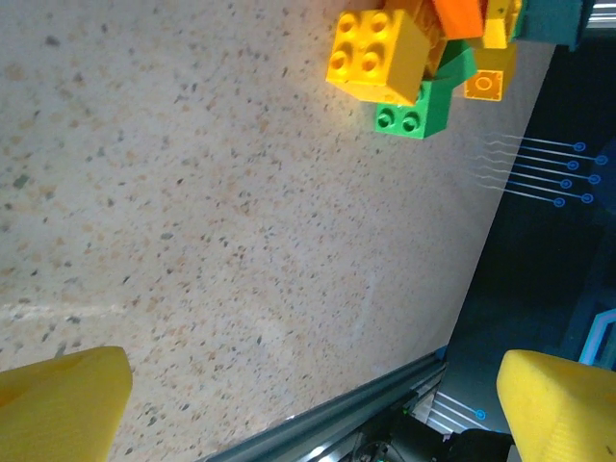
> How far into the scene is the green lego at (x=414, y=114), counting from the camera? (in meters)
Estimated at 0.210 m.
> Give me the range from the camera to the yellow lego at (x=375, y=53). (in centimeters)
It's about 16.1 cm away.
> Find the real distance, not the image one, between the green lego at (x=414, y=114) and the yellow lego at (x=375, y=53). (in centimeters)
My estimate is 5.9 cm.
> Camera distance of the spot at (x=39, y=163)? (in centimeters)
I'd estimate 9.5 cm.
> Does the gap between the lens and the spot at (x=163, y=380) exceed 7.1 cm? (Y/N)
Y
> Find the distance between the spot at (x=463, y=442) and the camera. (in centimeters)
Roughly 42.0 cm.
